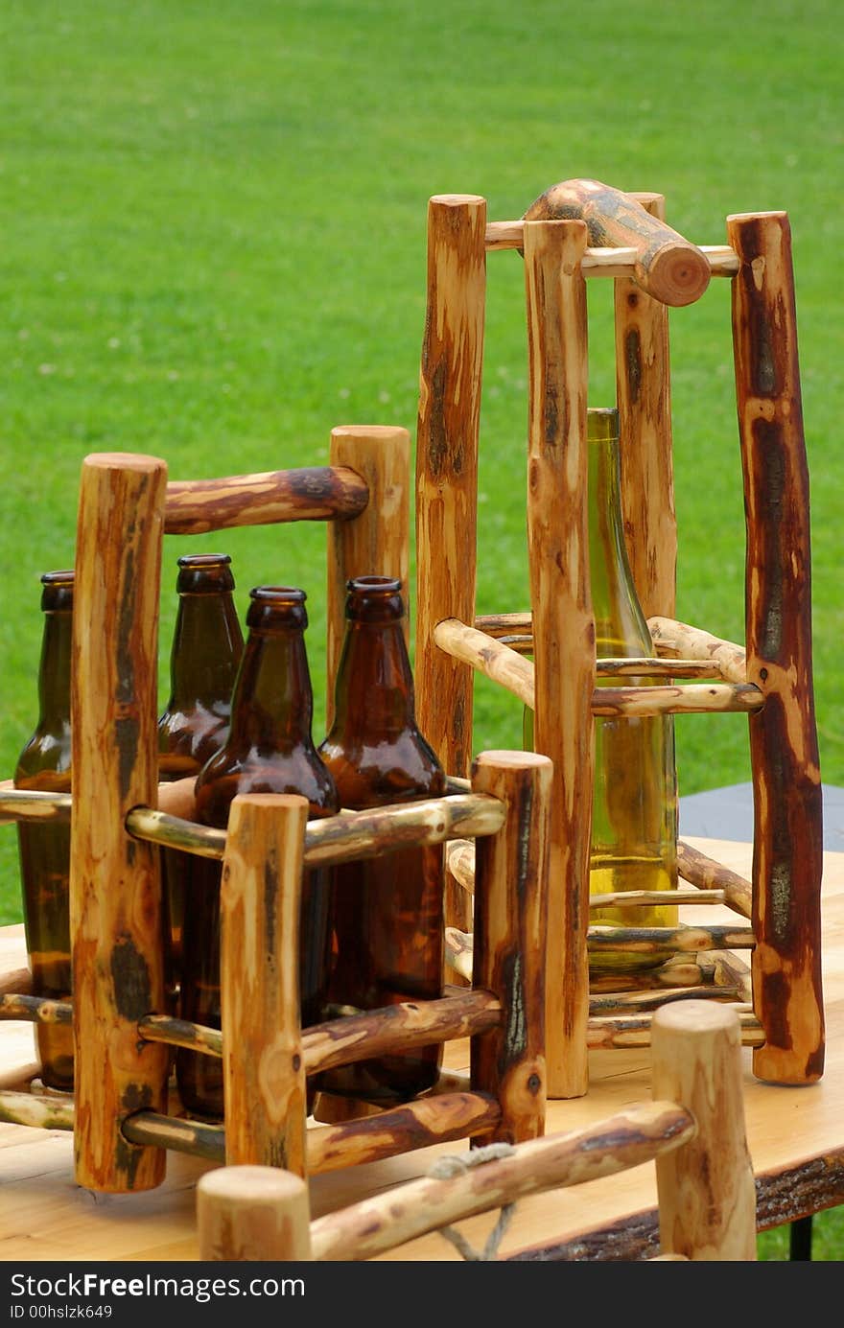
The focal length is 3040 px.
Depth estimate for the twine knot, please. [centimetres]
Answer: 108 cm
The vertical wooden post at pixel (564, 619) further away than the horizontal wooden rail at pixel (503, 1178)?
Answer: Yep
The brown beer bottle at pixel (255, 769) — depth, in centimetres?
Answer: 124 cm
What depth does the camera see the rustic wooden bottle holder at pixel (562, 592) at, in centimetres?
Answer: 140 cm
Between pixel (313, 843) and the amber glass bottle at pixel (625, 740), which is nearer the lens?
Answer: Pixel (313, 843)
